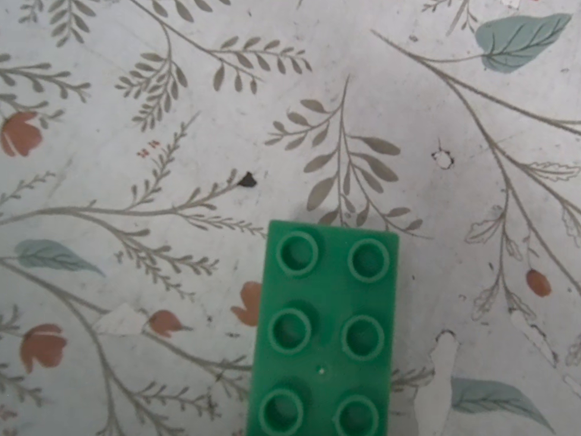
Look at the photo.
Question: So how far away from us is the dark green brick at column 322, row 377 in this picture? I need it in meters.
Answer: 0.081 metres

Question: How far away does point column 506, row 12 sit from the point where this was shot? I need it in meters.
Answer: 0.121 metres

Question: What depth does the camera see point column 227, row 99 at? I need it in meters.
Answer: 0.121 metres

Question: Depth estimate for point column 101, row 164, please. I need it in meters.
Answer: 0.120 metres

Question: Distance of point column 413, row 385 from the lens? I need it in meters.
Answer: 0.100 metres

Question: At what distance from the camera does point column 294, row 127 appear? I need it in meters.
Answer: 0.118 metres

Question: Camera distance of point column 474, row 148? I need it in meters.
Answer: 0.113 metres

